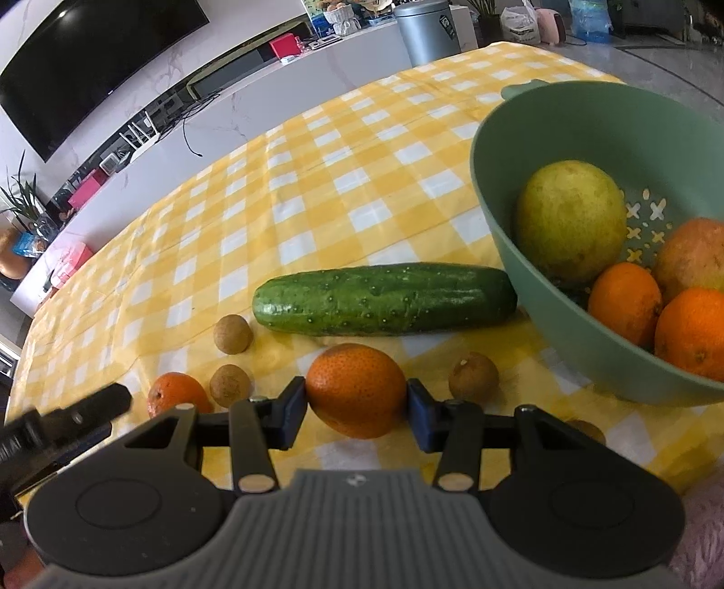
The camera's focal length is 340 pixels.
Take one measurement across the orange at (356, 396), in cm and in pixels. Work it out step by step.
Real span ≈ 3.8 cm
Opposite edges: (356, 343), (356, 438)
Span in pixels = 438 - 343 = 95 px
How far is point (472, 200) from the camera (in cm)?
22.6
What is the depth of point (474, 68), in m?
0.366
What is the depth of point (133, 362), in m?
0.256
